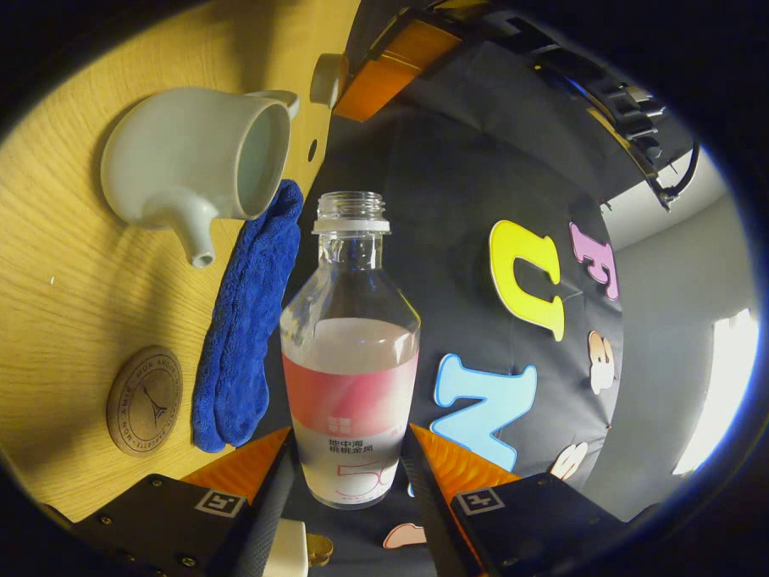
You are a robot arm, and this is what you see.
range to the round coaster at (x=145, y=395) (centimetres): 13.6
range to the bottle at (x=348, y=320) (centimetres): 9.0
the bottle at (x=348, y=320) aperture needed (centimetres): 4.9
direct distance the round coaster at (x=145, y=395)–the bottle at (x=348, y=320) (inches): 6.0
